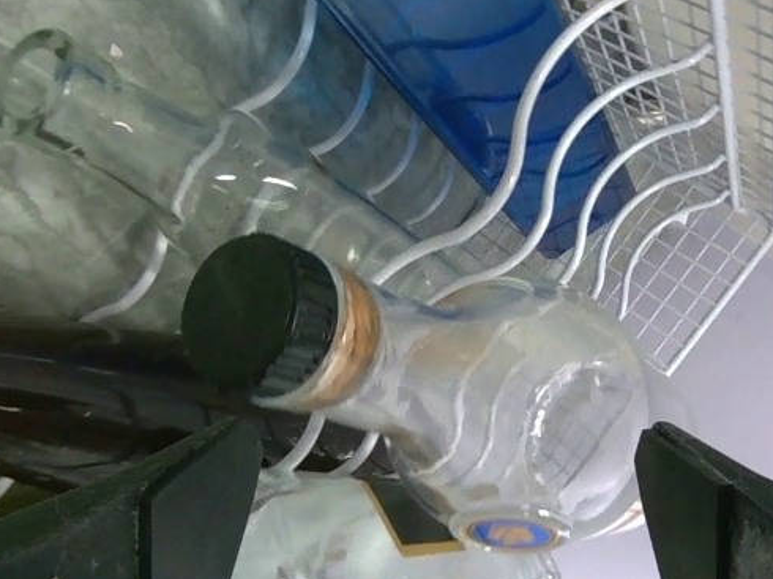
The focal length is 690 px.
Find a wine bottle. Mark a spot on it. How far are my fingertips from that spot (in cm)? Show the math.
Where the fingertips would meet: pixel (446, 431), depth ≈ 14.9 cm
Wine bottle: pixel (40, 399), depth ≈ 20.8 cm
Ahead = object depth - fingertip depth = 20.8 - 14.9 = 5.9 cm
Right of the fingertips ≈ -12.7 cm
Down from the fingertips ≈ -0.2 cm
Distance = √(ahead² + right² + down²) = √(5.9² + (-12.7)² + (-0.2)²) = 14.0 cm
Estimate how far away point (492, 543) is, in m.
0.212
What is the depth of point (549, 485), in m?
0.194
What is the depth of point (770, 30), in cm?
20.1
